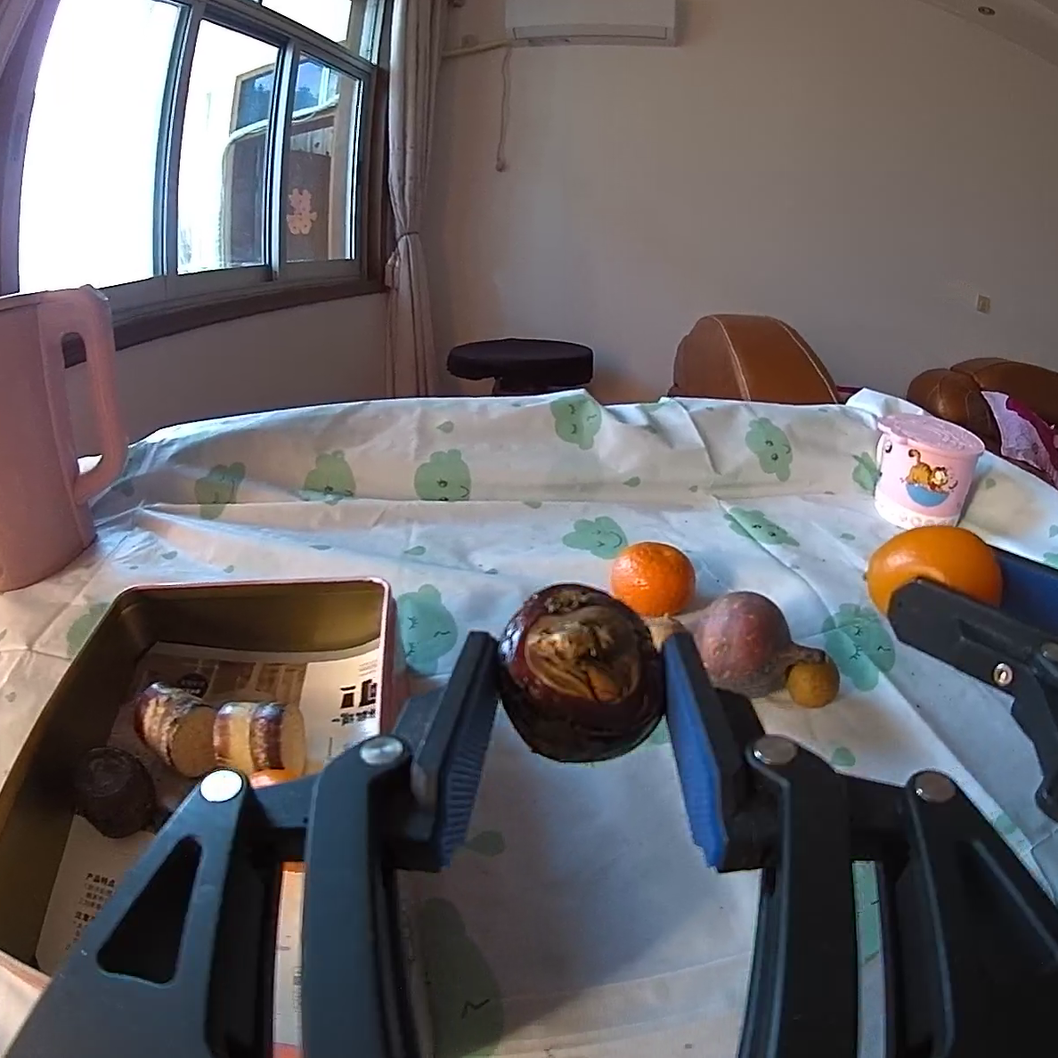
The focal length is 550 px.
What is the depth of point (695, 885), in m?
0.148
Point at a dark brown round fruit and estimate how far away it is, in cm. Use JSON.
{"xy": [581, 680], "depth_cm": 10.2}
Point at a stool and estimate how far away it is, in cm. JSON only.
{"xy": [520, 362], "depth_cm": 201.2}
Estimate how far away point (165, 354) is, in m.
1.037
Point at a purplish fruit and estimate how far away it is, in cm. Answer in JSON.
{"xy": [740, 644], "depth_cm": 21.4}
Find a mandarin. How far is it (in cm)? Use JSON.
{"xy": [654, 579], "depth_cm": 27.9}
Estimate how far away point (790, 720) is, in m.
0.220
